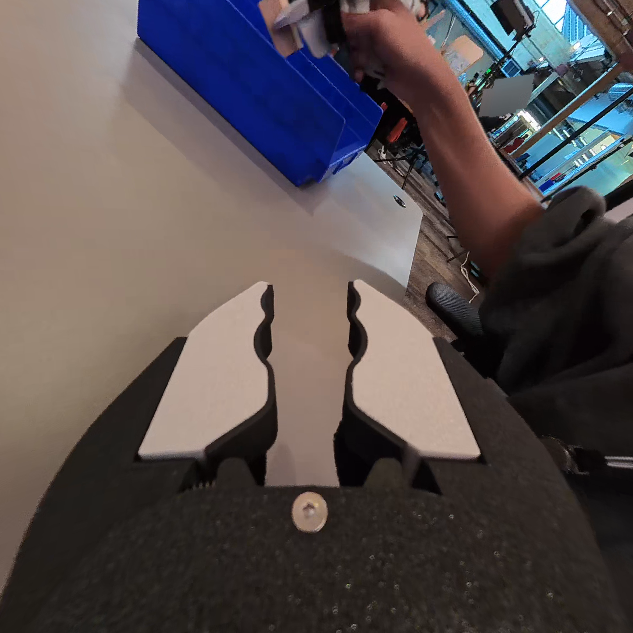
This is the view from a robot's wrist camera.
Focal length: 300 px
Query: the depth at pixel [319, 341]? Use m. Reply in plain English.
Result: Seen from the camera, pixel [319, 341] lies at a depth of 0.269 metres.
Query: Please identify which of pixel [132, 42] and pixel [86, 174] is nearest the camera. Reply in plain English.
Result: Measured from the camera, the closer of pixel [132, 42] and pixel [86, 174] is pixel [86, 174].
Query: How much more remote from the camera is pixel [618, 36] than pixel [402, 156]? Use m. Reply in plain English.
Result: The extra depth of pixel [618, 36] over pixel [402, 156] is 1.036 metres.
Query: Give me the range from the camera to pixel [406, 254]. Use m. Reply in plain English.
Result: The z-distance from the camera to pixel [406, 254] is 0.482 metres.
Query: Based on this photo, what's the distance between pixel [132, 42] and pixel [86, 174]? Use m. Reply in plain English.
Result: The 3D distance between pixel [132, 42] and pixel [86, 174] comes to 0.255 metres.
